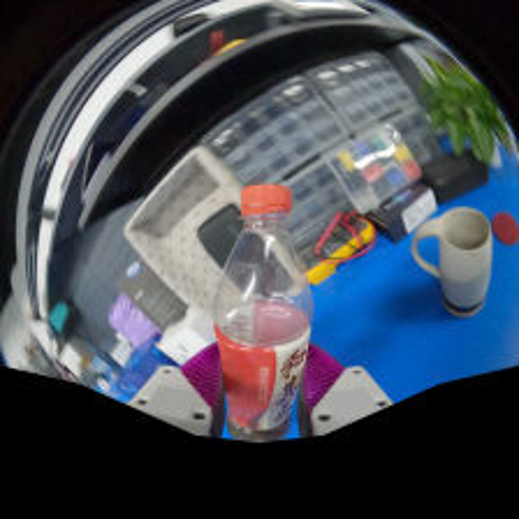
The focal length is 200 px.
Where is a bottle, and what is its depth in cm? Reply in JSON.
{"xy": [262, 304], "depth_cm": 9.0}
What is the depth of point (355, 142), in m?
0.32
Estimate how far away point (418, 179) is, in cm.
31.0
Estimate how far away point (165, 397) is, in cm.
6.6
